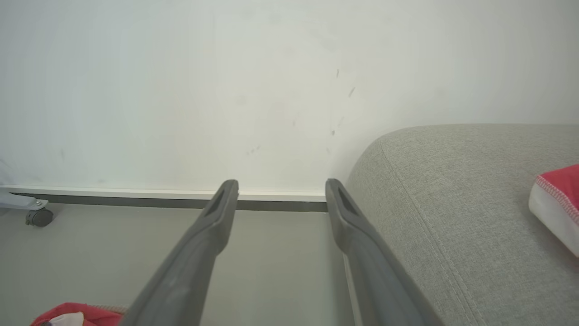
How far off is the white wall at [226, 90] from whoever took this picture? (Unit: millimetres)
The white wall at [226, 90] is at a depth of 464 millimetres.

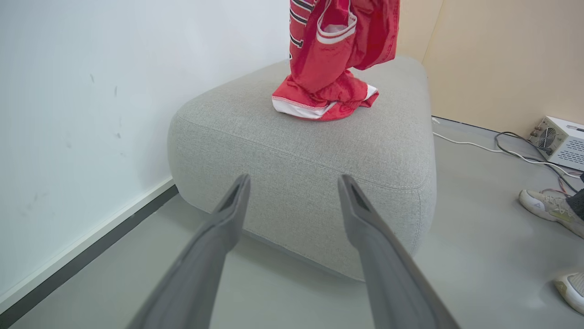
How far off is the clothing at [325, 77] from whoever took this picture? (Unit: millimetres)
The clothing at [325, 77] is at a depth of 364 millimetres.

